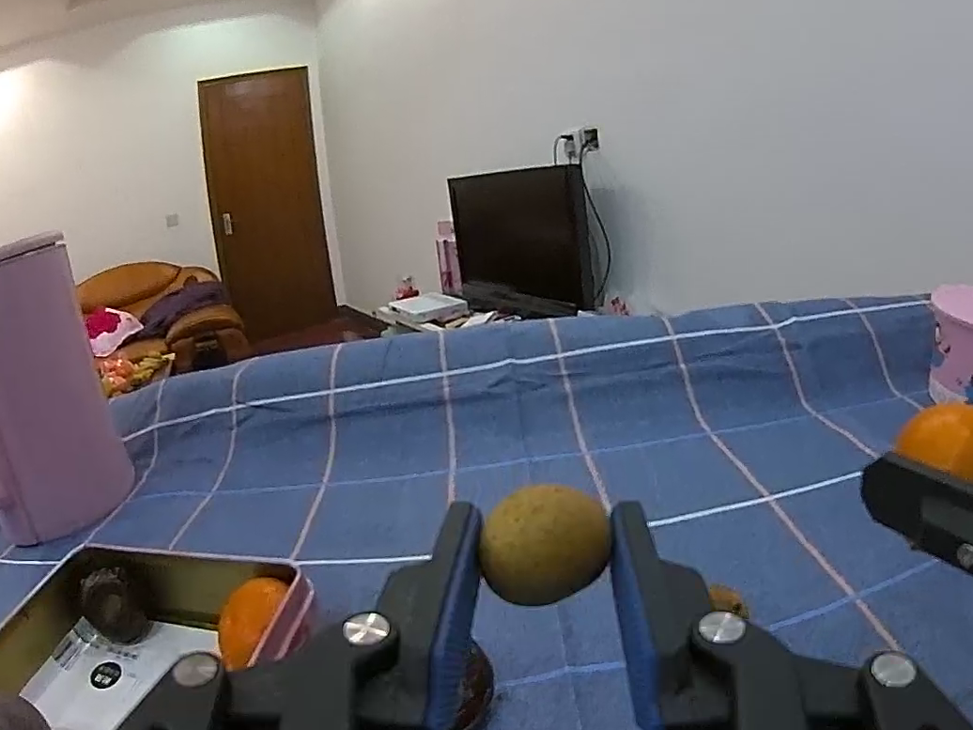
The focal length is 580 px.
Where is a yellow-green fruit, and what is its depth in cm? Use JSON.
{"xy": [547, 546], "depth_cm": 10.5}
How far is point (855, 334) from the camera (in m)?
0.435
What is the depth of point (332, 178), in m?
3.948
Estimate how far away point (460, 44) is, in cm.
211.1
